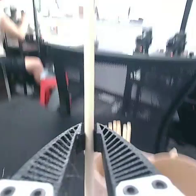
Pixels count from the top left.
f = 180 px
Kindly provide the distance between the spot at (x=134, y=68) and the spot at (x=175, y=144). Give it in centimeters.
145.7 cm
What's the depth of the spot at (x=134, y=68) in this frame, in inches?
18.7 in
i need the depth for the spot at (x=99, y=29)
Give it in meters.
2.484 m
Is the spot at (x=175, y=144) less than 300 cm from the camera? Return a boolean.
true
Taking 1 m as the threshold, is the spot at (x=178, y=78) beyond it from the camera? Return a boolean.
false
